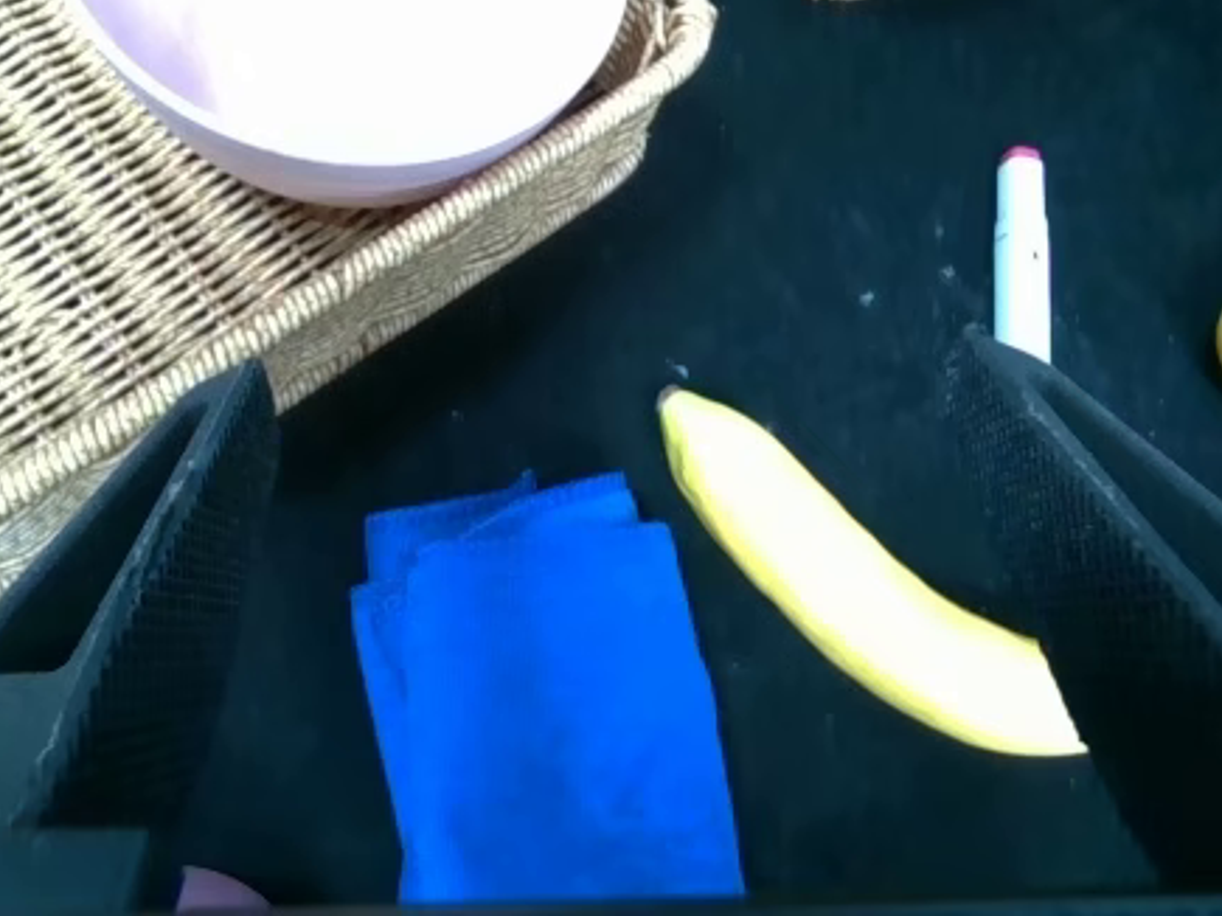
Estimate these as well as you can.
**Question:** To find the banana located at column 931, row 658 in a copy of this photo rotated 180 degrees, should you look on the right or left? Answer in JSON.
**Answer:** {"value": "left"}

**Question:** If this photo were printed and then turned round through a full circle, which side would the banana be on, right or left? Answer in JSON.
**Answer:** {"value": "right"}

